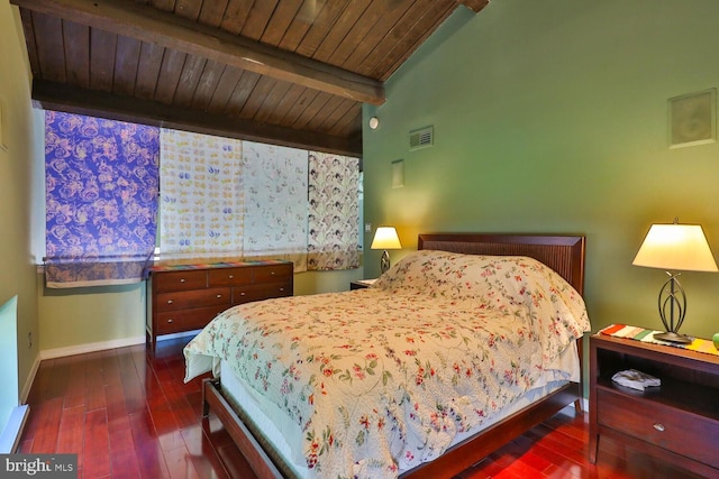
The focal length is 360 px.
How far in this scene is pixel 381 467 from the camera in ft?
4.07

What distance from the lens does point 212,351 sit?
6.75 ft

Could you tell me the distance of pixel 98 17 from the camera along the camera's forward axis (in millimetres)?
2352

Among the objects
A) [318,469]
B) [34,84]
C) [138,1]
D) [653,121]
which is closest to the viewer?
[318,469]

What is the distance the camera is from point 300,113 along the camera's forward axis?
4297 mm

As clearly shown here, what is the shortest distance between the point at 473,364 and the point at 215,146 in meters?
3.51

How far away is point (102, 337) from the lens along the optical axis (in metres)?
3.46

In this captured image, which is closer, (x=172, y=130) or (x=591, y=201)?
(x=591, y=201)

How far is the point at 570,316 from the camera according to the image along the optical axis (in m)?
2.08

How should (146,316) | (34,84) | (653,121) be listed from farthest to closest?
(146,316) > (34,84) > (653,121)

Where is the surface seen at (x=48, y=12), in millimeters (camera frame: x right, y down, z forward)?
(-1982, -1448, 2295)

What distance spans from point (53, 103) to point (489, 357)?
3.96 m

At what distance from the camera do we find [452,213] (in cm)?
323

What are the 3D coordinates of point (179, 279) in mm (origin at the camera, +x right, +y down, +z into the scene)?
(-1712, 384, 3414)

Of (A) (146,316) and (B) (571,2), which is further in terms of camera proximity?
(A) (146,316)

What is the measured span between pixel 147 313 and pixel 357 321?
277cm

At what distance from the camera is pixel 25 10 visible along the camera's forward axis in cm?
252

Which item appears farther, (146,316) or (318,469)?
(146,316)

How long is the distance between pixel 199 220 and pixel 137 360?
1.48 metres

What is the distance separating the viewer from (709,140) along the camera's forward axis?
188cm

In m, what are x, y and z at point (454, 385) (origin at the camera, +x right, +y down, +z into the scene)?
(0.41, 0.62, 1.54)

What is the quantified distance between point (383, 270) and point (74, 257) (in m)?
2.93

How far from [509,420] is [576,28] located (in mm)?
2482
